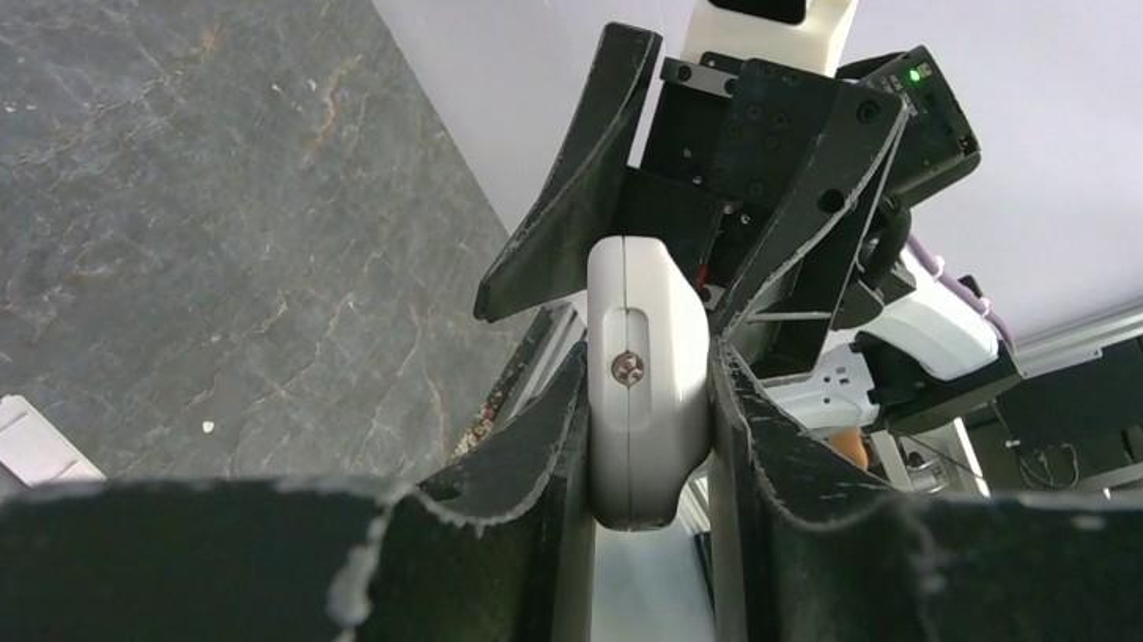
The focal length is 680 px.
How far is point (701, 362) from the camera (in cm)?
11.2
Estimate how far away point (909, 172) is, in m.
0.30
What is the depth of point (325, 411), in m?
0.46
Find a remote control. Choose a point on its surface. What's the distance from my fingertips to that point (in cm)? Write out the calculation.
Where the fingertips would meet: at (655, 354), depth ≈ 14.9 cm
Remote control: at (641, 408), depth ≈ 10.4 cm
Ahead = object depth − fingertip depth = 10.4 − 14.9 = -4.5 cm
Right of the fingertips ≈ -0.1 cm
Down from the fingertips ≈ 0.2 cm
Total distance = √(ahead² + right² + down²) = √((-4.5)² + (-0.1)² + 0.2²) = 4.5 cm
